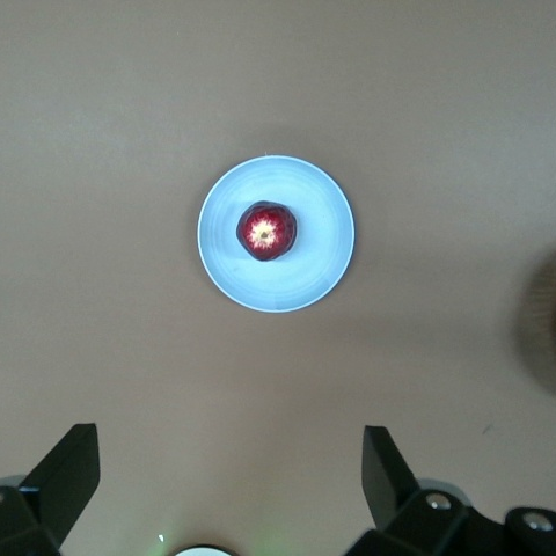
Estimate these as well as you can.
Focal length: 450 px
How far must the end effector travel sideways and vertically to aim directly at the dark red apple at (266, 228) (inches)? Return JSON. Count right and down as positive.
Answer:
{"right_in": 0.8, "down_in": -3.7}
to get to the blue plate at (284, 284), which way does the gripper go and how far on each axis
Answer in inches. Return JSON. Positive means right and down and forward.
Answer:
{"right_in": 1.7, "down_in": -0.9, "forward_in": 17.1}
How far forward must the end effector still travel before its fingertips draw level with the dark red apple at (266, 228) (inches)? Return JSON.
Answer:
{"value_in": 14.0}
